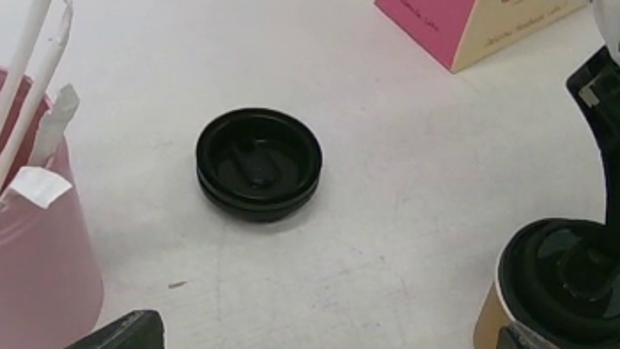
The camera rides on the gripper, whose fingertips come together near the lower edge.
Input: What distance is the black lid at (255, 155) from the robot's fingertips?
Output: 37.9 centimeters
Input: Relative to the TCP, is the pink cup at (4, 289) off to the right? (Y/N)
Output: N
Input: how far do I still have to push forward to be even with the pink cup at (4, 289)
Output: 11.8 centimeters
